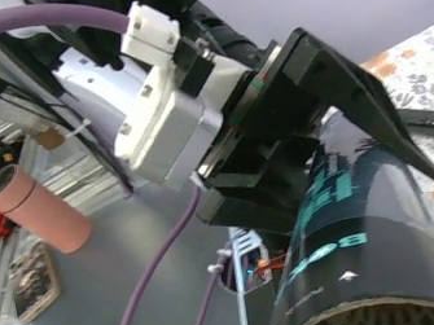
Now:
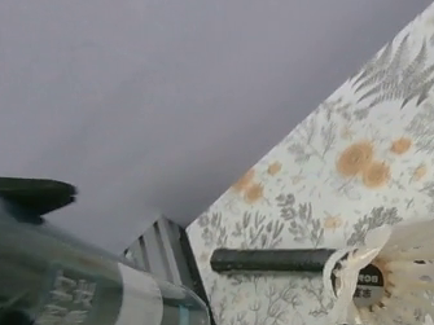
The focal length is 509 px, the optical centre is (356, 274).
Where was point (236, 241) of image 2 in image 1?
hidden
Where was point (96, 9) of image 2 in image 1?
out of view
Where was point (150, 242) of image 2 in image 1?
hidden
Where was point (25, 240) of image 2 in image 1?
moved
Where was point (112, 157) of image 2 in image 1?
[271, 7]
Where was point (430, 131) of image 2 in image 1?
out of view
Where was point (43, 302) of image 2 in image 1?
moved
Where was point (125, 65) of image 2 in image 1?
out of view
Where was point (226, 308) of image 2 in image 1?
hidden
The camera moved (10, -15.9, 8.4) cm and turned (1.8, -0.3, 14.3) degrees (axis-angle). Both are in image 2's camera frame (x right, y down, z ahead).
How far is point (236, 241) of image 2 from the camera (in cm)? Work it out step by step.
Match in image 1: hidden, so can't triangulate
Depth ≈ 59.0 cm
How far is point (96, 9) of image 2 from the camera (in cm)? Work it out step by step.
Match in image 1: out of view, so can't triangulate
Depth ≈ 50.0 cm
